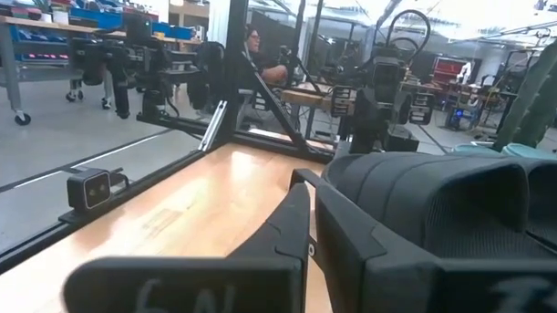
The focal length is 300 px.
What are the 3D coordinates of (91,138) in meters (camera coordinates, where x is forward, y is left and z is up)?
(3.315, 2.116, 0.206)

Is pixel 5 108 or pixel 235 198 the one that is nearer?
pixel 235 198

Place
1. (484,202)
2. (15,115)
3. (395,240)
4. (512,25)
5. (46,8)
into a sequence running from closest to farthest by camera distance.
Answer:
(395,240) → (484,202) → (46,8) → (15,115) → (512,25)

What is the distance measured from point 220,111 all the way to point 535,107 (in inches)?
26.80

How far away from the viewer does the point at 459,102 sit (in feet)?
16.223

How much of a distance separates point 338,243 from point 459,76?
579.9 cm

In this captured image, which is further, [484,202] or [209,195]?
[209,195]

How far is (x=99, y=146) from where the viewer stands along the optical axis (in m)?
3.116

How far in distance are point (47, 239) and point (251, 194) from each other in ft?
0.984

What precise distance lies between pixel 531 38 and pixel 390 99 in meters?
5.658

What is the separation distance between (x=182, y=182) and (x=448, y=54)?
215.24 inches

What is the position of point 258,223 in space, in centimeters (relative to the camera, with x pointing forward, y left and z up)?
(45.8, 3.1, -10.3)

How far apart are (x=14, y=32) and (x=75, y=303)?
452.6 cm

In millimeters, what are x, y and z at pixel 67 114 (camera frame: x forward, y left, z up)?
(4032, 2904, 578)

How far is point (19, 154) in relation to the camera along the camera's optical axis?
267.7cm

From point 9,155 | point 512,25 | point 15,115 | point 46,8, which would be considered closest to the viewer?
point 9,155

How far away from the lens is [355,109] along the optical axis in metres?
0.574

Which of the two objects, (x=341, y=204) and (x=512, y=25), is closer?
(x=341, y=204)

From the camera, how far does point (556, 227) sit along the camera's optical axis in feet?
0.577

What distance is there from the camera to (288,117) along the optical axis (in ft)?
2.560

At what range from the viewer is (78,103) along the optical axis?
177.59 inches

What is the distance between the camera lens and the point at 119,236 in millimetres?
379

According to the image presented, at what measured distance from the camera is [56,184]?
2.279 m
